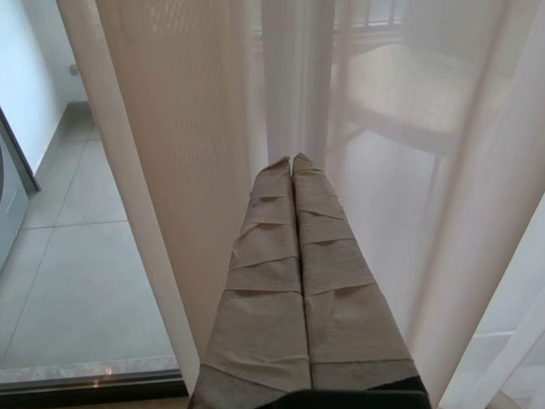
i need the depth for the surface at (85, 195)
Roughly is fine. 162 centimetres
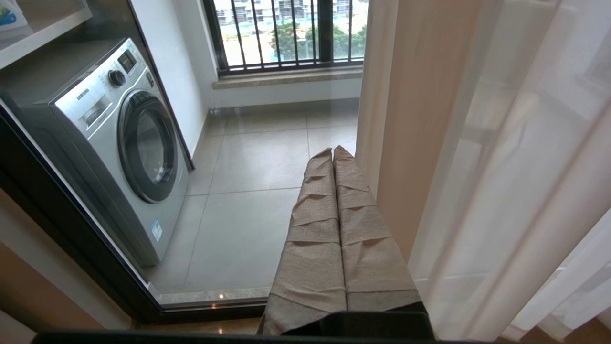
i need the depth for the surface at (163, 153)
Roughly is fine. 134 centimetres
